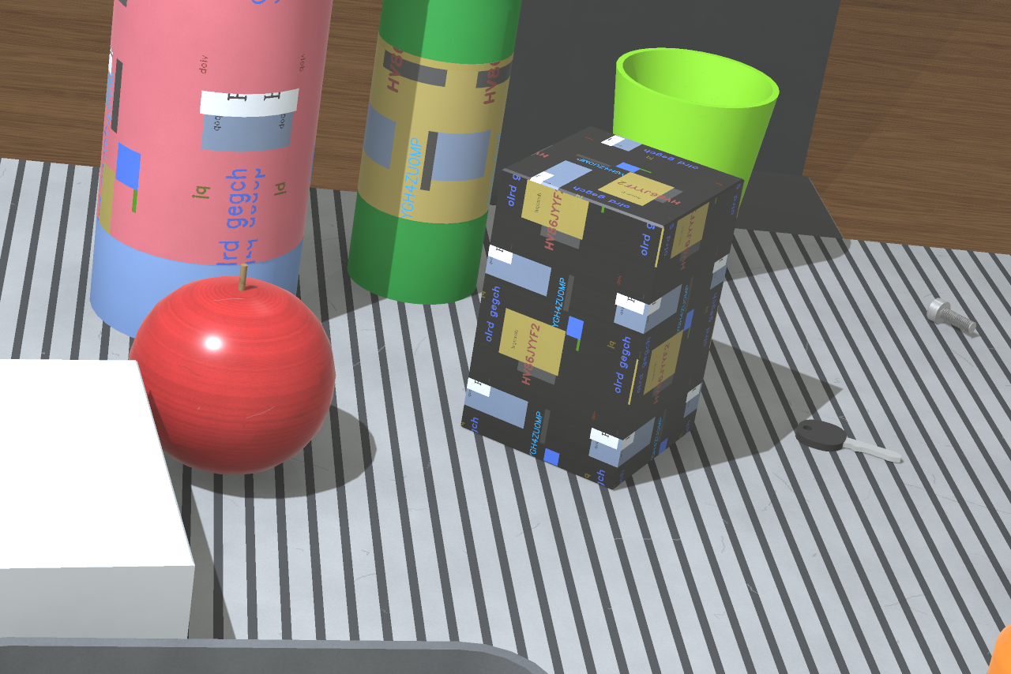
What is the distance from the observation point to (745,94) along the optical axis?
1136mm

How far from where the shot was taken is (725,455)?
38.72 inches

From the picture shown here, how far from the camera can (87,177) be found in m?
1.143

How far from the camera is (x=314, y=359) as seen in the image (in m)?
0.885

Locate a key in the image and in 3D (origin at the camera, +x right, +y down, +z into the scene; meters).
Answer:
(837, 439), at (0.140, 0.043, 1.005)

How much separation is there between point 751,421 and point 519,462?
0.118 m

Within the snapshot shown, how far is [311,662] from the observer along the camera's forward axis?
728mm

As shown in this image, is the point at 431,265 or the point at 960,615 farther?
the point at 431,265

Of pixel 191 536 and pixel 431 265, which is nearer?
pixel 191 536

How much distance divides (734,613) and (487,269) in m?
0.170

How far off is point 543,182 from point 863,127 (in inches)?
113.35

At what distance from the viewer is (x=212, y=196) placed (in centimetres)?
96.6

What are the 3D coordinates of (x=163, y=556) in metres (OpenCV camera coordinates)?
(-0.107, 0.069, 0.749)

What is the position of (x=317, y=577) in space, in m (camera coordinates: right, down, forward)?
(-0.067, 0.086, 0.853)

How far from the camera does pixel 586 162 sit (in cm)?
94.0

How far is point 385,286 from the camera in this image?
3.507ft

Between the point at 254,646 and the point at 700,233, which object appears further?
the point at 700,233

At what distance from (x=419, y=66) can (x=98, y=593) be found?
0.353 m

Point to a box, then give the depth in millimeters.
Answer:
(599, 303), 918 millimeters
